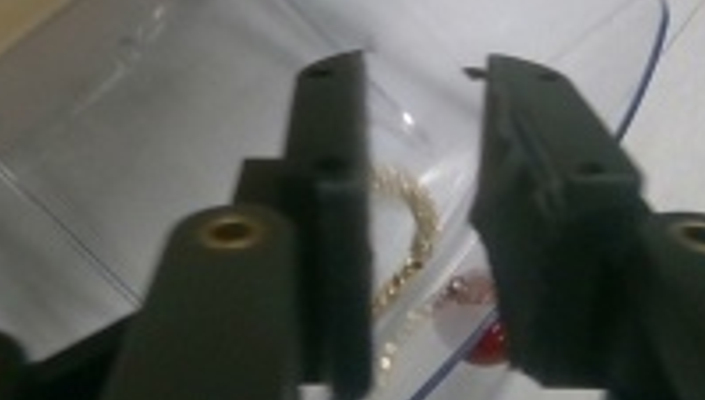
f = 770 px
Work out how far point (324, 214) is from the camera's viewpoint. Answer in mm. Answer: Approximately 86 millimetres.
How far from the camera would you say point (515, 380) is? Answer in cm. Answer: Approximately 17.1 centimetres.
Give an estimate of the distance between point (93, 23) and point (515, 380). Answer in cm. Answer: Approximately 13.4 centimetres.
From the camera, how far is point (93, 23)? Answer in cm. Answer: Approximately 19.4 centimetres.
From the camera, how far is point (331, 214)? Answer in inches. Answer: Approximately 3.4 inches.
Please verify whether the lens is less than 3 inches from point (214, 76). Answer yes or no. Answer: No.
